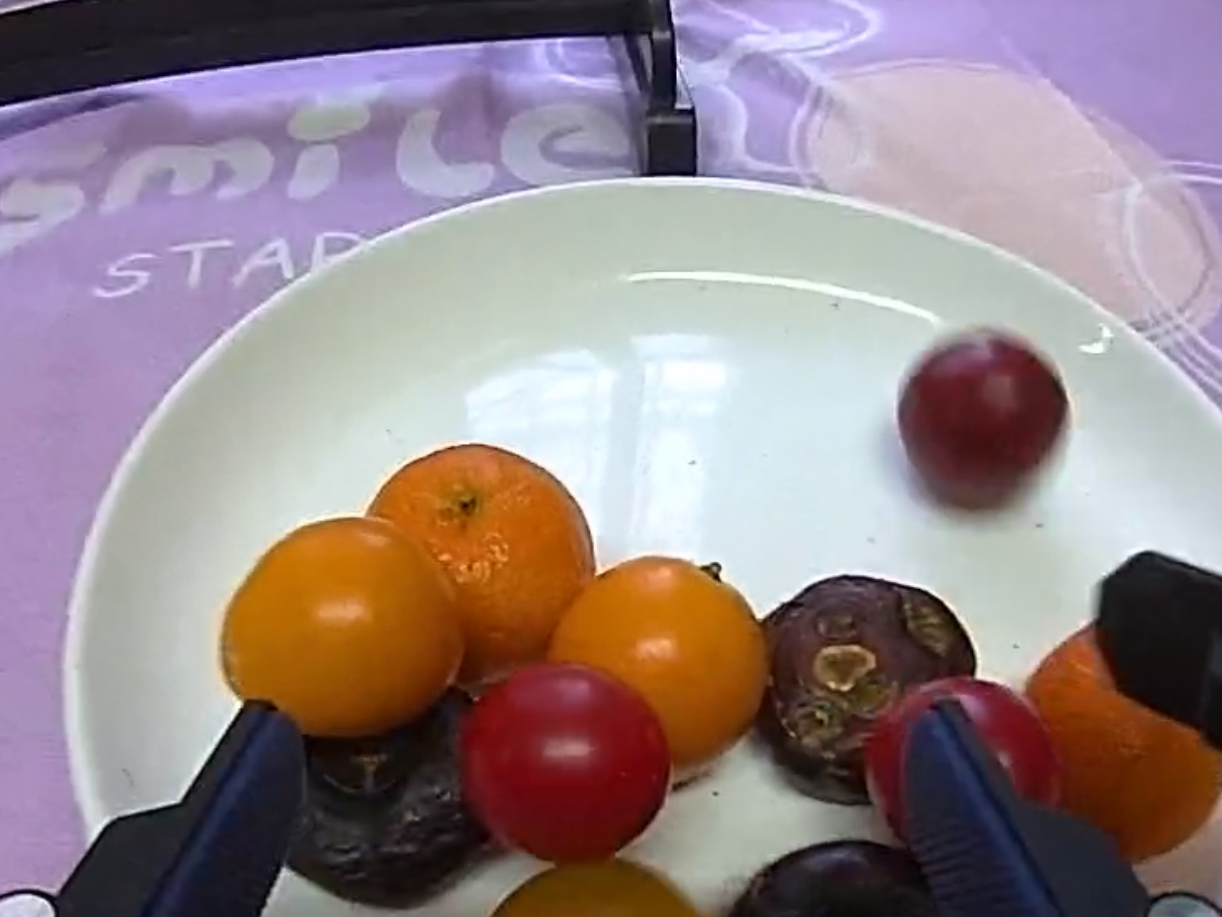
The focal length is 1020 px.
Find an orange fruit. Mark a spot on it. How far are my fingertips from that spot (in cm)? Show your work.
Where the fingertips would meet: pixel (596, 724), depth ~ 13.1 cm
Orange fruit: pixel (344, 629), depth ~ 14.3 cm
Forward = object depth - fingertip depth = 14.3 - 13.1 = 1.2 cm
Right of the fingertips ~ -3.7 cm
Down from the fingertips ~ -1.0 cm
Distance = sqrt(forward**2 + right**2 + down**2) = sqrt(1.2**2 + (-3.7)**2 + (-1.0)**2) = 4.0 cm
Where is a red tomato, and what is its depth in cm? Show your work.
Location: (564, 756)
Opposite edges: (460, 762), (669, 762)
Size in the image = 669 - 460 = 209 px
Actual size ~ 3.0 cm
Depth = focal length * actual size / size in the image = 1020 * 3.0 / 209 = 14.6 cm
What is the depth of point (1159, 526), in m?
0.215
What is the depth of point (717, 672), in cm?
16.2
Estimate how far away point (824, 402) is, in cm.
25.2
